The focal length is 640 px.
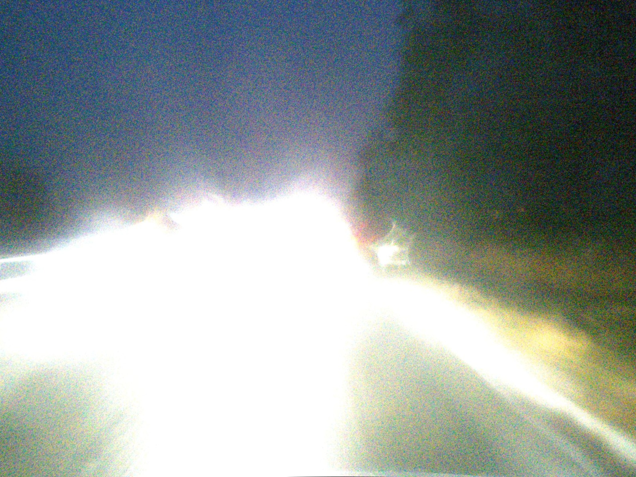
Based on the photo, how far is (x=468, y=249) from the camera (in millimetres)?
30414

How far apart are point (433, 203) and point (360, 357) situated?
47.0 meters

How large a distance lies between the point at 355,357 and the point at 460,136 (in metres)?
31.3

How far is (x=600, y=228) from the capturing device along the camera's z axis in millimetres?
16926

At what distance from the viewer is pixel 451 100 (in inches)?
1460

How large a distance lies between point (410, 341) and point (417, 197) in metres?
45.9

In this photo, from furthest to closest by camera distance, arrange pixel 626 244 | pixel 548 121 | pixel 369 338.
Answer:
pixel 548 121
pixel 626 244
pixel 369 338

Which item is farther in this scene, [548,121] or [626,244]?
[548,121]

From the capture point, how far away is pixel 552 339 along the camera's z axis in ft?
23.2

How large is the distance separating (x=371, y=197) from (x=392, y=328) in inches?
2308

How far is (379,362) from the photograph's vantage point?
24.2ft

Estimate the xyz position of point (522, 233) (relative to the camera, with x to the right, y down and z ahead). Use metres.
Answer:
(7.76, -0.20, 24.15)

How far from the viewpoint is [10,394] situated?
597cm

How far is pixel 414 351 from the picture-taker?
8.42 m

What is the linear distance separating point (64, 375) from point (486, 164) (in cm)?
3221

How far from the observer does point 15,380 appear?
6667 mm

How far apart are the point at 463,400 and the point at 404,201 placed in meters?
49.7

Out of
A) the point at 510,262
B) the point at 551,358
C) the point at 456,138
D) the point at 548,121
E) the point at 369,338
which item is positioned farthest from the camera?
the point at 456,138

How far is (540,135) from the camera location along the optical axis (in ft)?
70.2

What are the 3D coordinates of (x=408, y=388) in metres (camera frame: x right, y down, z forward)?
(0.90, 1.42, 6.36)

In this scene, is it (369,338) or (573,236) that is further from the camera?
(573,236)

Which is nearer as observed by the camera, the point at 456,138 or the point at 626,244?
the point at 626,244

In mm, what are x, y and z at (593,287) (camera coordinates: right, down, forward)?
(7016, 1198, 16134)
